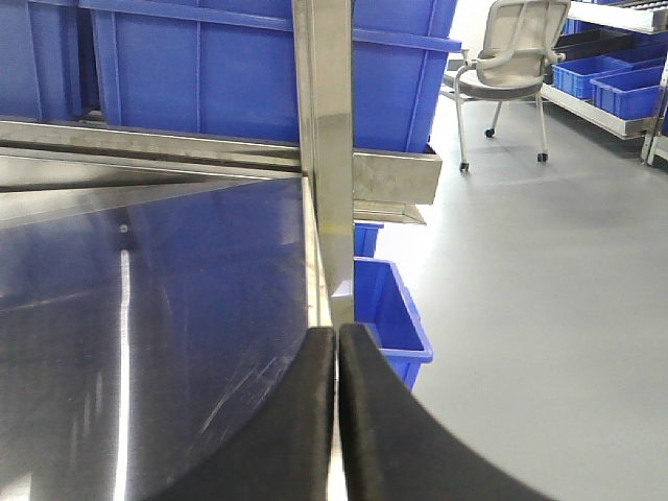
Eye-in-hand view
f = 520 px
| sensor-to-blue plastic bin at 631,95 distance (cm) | 271.8 |
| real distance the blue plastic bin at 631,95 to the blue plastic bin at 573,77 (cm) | 47.4 |
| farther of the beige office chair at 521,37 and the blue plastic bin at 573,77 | blue plastic bin |
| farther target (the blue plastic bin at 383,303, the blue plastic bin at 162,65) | blue plastic bin at 383,303 |
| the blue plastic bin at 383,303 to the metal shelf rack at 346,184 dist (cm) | 66.4 |
